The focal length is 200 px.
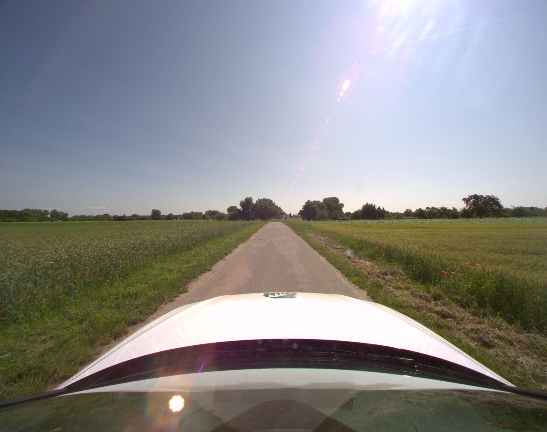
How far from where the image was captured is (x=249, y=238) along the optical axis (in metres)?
14.3

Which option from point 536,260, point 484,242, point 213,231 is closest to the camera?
point 536,260

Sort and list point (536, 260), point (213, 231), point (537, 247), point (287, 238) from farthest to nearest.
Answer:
1. point (287, 238)
2. point (213, 231)
3. point (537, 247)
4. point (536, 260)

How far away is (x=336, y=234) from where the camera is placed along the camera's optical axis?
474 inches

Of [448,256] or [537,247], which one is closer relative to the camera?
[448,256]

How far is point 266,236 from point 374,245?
29.0 ft

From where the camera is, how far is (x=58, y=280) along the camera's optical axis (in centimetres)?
407

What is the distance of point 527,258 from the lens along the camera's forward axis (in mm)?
5516

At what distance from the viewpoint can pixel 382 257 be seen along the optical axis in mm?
6291

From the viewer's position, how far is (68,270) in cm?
392

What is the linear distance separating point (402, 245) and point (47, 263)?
9.16m

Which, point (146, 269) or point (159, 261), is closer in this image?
point (146, 269)

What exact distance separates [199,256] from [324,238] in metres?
7.17

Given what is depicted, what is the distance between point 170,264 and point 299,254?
4.49 metres

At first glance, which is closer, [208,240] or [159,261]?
[159,261]

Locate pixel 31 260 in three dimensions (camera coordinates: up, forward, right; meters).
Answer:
(-1.05, 4.77, -5.74)

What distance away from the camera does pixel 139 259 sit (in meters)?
5.74

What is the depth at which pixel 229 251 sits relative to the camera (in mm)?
8674

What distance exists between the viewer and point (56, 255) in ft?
15.6

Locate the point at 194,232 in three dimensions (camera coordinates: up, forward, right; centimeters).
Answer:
(-106, 1227, -496)

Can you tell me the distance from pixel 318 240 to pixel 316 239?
1.68 feet

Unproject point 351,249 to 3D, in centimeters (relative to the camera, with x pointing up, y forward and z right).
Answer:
(-136, 812, 295)

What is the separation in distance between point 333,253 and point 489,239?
9588 mm
